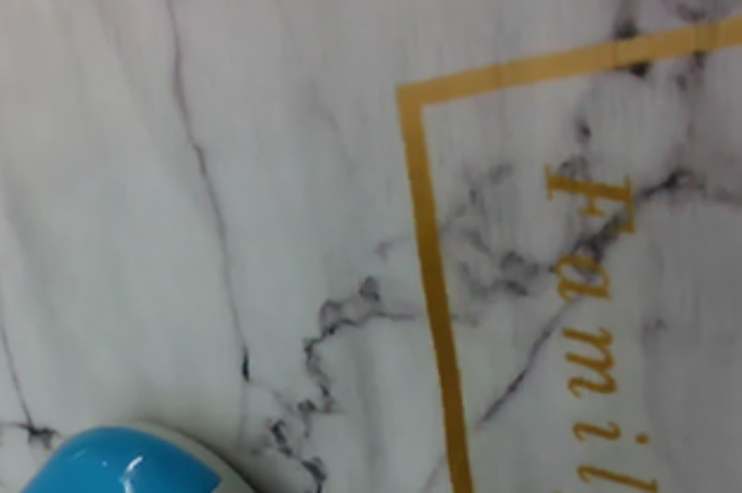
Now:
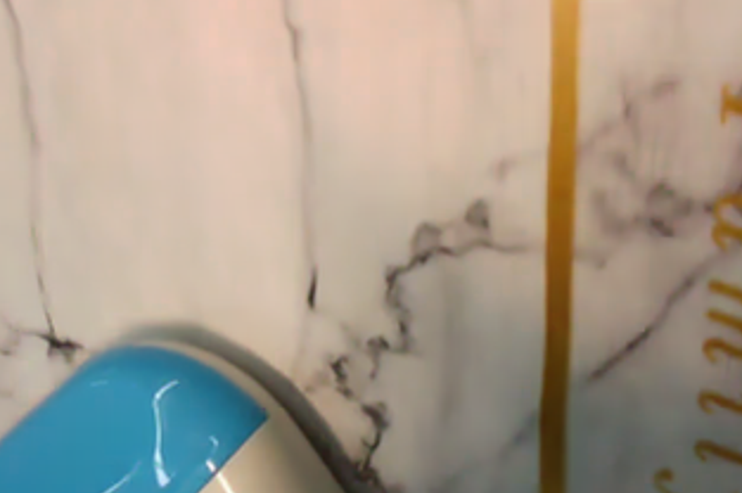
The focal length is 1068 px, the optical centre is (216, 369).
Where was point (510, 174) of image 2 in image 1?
[390, 253]
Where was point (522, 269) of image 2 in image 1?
[412, 332]
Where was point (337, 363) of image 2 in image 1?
[276, 427]
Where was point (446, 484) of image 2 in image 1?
out of view
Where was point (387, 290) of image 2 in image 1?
[307, 359]
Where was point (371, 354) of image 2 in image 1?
[302, 416]
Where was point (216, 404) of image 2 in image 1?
[177, 472]
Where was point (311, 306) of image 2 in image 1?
[247, 379]
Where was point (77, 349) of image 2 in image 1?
[53, 435]
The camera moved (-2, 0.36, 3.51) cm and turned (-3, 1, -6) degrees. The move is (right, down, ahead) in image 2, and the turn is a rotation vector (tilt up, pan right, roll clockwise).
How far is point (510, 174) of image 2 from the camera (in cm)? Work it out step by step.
In image 1: (390, 253)
Lens distortion: small
Without the rotation = (390, 253) rotated by (3, -1, 6) degrees = (386, 215)
Shift in x = 386 - 510 = -124 px
Pixels from centre = 386 - 216 = 170 px
Depth = (focal length * move right - pixels from centre * move ahead) / shift = (1068 * (-2) - 170 * 3.51) / (-124) = (-2136 - 596.7) / (-124) = -2732.7 / (-124) = 22.0 cm
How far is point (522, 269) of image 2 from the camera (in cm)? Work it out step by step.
In image 1: (412, 332)
Lens distortion: small
Without the rotation = (412, 332) rotated by (3, -1, 6) degrees = (399, 296)
Shift in x = 399 - 522 = -123 px
Pixels from centre = 399 - 216 = 183 px
Depth = (focal length * move right - pixels from centre * move ahead) / shift = (1068 * (-2) - 183 * 3.51) / (-123) = (-2136 - 642.33) / (-123) = -2778.33 / (-123) = 22.6 cm
